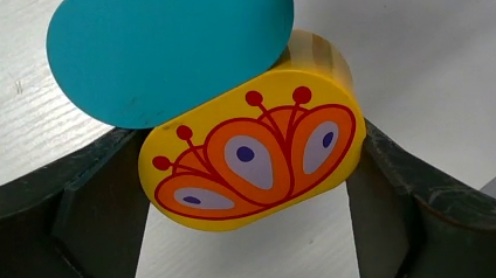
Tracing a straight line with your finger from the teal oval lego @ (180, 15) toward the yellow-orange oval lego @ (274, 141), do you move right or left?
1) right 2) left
1
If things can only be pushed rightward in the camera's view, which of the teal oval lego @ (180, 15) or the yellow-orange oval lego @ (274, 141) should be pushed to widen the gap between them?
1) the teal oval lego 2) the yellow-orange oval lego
2
